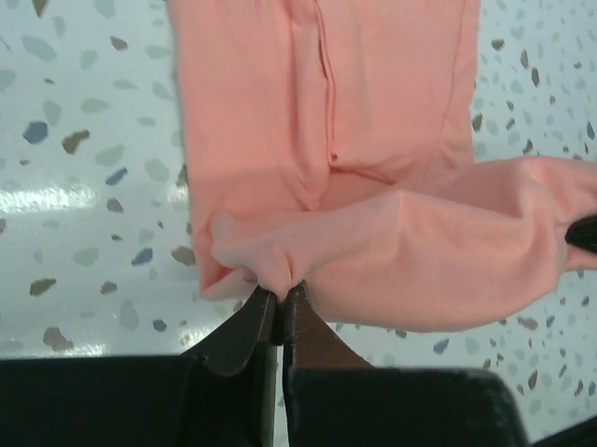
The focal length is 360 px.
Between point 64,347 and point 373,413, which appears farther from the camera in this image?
point 64,347

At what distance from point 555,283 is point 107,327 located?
26.4cm

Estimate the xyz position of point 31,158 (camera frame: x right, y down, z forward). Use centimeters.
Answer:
(-17.4, -4.3, 22.9)

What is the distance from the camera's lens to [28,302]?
0.23 metres

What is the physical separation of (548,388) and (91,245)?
1.493 ft

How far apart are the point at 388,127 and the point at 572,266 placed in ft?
0.59

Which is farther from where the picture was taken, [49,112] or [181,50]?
[181,50]

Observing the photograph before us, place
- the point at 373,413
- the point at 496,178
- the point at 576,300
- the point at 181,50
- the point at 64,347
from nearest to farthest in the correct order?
the point at 373,413 < the point at 496,178 < the point at 64,347 < the point at 181,50 < the point at 576,300

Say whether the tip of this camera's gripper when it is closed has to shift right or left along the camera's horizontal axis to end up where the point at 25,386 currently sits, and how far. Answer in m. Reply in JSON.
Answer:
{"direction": "left", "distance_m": 0.016}

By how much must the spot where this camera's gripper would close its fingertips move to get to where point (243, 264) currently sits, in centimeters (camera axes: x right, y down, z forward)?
(-1.7, -0.8, 0.6)

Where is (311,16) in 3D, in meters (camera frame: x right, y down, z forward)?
(0.005, -0.175, 0.300)

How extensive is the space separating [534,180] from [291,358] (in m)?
0.18

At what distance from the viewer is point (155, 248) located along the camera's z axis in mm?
253

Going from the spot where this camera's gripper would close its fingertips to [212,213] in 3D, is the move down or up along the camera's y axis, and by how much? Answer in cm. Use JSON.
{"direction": "up", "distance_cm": 3.4}

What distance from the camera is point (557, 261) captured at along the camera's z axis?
6.95 inches

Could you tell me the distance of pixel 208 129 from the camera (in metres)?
0.27

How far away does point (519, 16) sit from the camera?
390 mm

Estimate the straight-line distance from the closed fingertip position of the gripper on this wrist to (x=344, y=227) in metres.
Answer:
0.04

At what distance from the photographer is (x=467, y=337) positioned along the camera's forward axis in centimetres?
34.8

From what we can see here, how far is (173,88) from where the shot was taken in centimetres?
26.2

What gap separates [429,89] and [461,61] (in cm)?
5.3

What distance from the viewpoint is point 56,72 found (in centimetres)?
23.6

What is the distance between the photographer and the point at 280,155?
28.1cm

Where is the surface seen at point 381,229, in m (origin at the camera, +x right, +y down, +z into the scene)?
(0.035, 0.001, 0.165)

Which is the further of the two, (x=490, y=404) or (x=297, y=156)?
(x=297, y=156)

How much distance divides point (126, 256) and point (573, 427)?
0.48 meters

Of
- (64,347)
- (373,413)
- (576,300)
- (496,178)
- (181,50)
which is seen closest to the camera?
(373,413)
